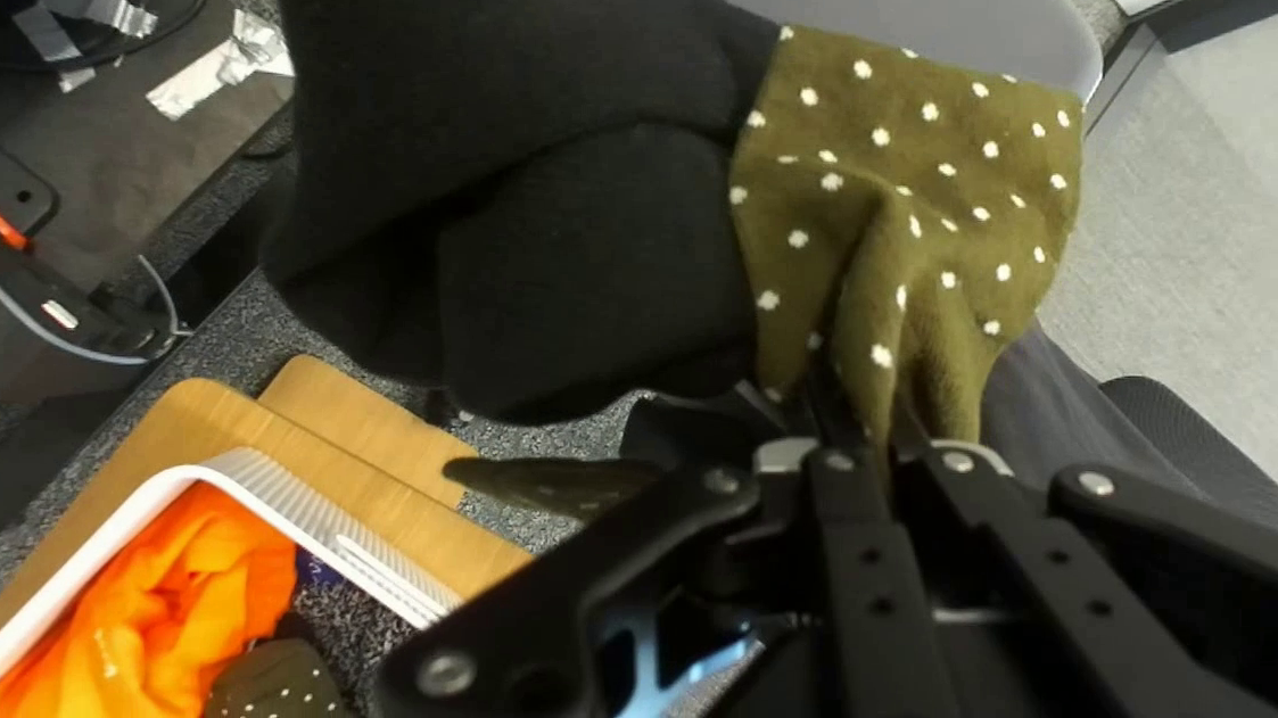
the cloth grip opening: 0.067m.
